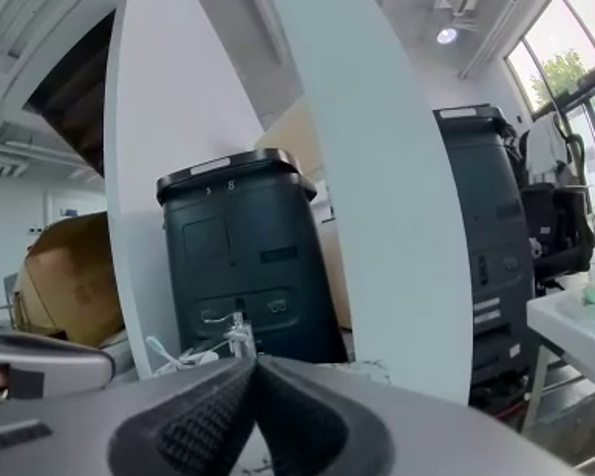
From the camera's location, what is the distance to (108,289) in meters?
0.844

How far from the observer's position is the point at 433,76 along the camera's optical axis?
4.912 metres

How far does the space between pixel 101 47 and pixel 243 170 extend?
5.932ft

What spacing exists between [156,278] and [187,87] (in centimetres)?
140.4

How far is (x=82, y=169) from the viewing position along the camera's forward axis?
8.185 feet

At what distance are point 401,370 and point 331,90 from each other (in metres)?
0.512

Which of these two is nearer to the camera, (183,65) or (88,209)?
(183,65)

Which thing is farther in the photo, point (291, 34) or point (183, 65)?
point (183, 65)

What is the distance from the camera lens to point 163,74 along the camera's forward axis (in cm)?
111.1

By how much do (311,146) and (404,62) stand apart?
144.9 cm

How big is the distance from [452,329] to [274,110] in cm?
580.8

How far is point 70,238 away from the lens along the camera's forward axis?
2.269 ft

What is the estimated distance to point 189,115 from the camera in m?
1.362

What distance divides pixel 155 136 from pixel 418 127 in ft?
3.832

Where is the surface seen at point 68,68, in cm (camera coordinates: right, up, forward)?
(-176.9, 142.4, 107.8)

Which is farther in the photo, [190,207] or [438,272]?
[190,207]

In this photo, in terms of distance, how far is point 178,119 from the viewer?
1.226m

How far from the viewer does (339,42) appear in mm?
384

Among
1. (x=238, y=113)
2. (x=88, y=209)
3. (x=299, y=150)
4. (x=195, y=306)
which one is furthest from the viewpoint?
(x=88, y=209)

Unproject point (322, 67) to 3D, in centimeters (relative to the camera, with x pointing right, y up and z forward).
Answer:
(5.8, 32.2, 39.2)

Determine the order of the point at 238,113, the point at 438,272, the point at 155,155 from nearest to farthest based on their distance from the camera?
1. the point at 438,272
2. the point at 155,155
3. the point at 238,113

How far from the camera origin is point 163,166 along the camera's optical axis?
40.56 inches

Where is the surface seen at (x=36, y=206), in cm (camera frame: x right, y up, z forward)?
(-346.1, 45.9, 194.4)
